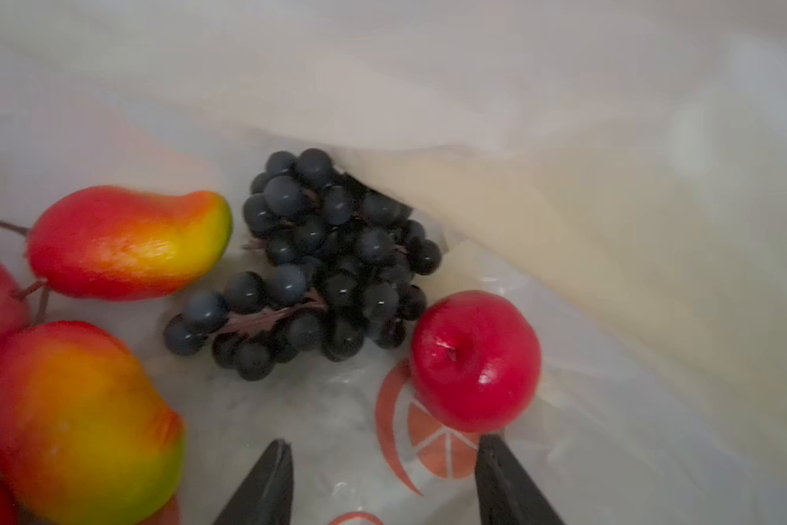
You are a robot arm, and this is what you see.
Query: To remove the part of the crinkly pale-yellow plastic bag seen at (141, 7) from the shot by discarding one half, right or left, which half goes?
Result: left
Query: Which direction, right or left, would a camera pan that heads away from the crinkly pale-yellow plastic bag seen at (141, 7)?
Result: right
